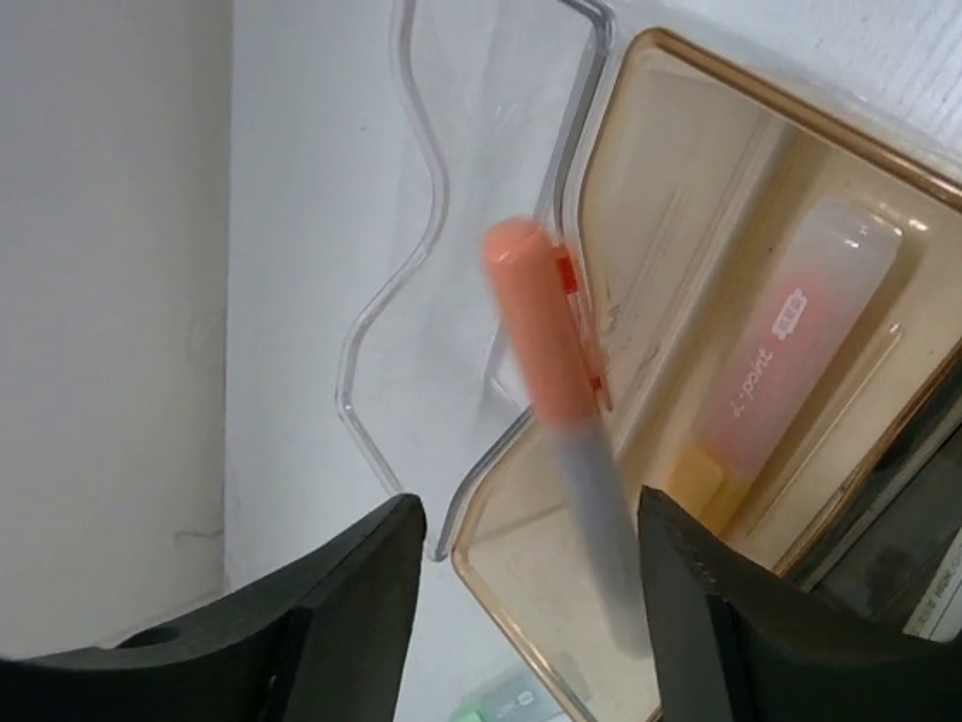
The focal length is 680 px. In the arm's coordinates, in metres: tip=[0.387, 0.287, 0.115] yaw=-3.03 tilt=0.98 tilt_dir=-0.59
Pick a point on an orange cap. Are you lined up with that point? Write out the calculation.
Orange cap: at (542, 345)
Spot straight below the gripper: (713, 437)
Offset right in the image ≈ -0.008 m
Offset up in the image ≈ 0.032 m
Image right, in the arm's axes = (cos(yaw), sin(yaw)) = (cos(-3.03), sin(-3.03)) = (-0.994, -0.111)
Image up, in the arm's axes = (-sin(yaw), cos(yaw)) = (0.111, -0.994)
Move = offset right × image right + offset up × image up = -0.008 × (-0.994, -0.111) + 0.032 × (0.111, -0.994) = (0.012, -0.031) m
New position = tip + move = (0.387, 0.287) + (0.012, -0.031) = (0.399, 0.256) m
Distance to move = √(0.012² + (-0.031)²) = 0.033 m
Lined up (within 0.02 m)? 0.033 ≥ 0.02, so no
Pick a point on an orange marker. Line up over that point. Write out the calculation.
Orange marker: at (592, 481)
Spot straight below the gripper: (713, 437)
Offset right in the image ≈ -0.008 m
Offset up in the image ≈ -0.004 m
Image right, in the arm's axes = (cos(yaw), sin(yaw)) = (cos(-3.03), sin(-3.03)) = (-0.994, -0.111)
Image up, in the arm's axes = (-sin(yaw), cos(yaw)) = (0.111, -0.994)
Move = offset right × image right + offset up × image up = -0.008 × (-0.994, -0.111) + (-0.004) × (0.111, -0.994) = (0.008, 0.005) m
New position = tip + move = (0.387, 0.287) + (0.008, 0.005) = (0.395, 0.292) m
Distance to move = √(0.008² + 0.005²) = 0.009 m
Lined up before the move (within 0.02 m)? 0.009 < 0.02, so yes
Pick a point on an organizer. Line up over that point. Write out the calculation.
Organizer: at (664, 145)
Spot straight below the gripper: (713, 437)
Offset right in the image ≈ 0.006 m (measured in the arm's xy plane; from this camera angle, the point appears left of the landing spot)
Offset up in the image ≈ 0.075 m
Image right, in the arm's axes = (cos(yaw), sin(yaw)) = (cos(-3.03), sin(-3.03)) = (-0.994, -0.111)
Image up, in the arm's axes = (-sin(yaw), cos(yaw)) = (0.111, -0.994)
Move = offset right × image right + offset up × image up = 0.006 × (-0.994, -0.111) + 0.075 × (0.111, -0.994) = (0.002, -0.075) m
New position = tip + move = (0.387, 0.287) + (0.002, -0.075) = (0.389, 0.212) m
Distance to move = √(0.002² + (-0.075)²) = 0.075 m
Lined up before the move (within 0.02 m)? 0.075 ≥ 0.02, so no
